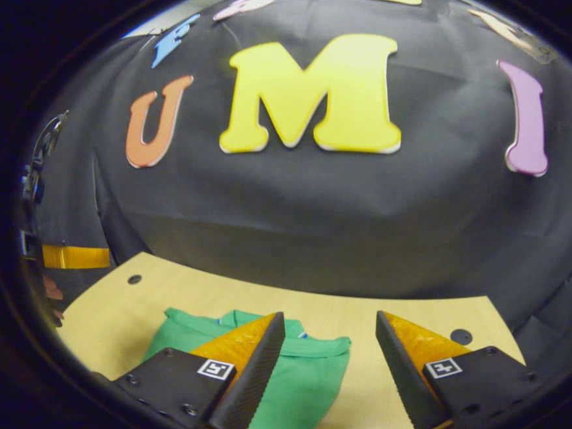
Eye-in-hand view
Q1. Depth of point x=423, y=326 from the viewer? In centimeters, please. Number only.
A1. 29.0

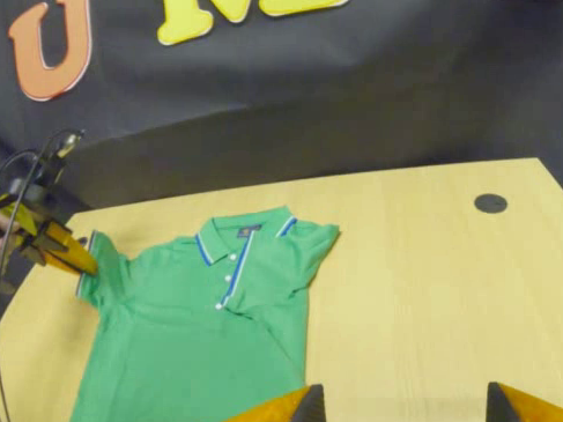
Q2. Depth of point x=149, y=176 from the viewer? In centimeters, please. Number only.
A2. 78.0

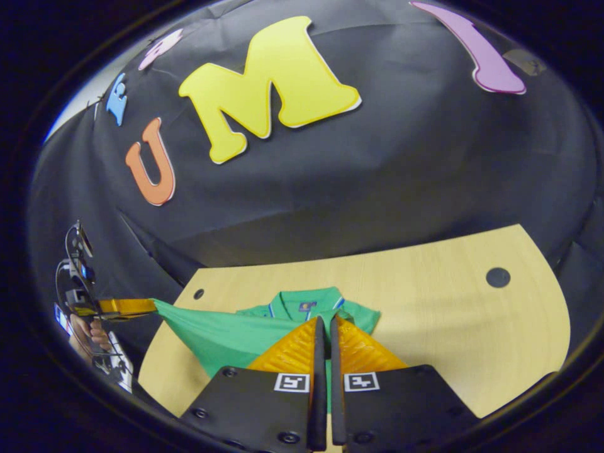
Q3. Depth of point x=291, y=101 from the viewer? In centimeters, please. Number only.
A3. 28.3

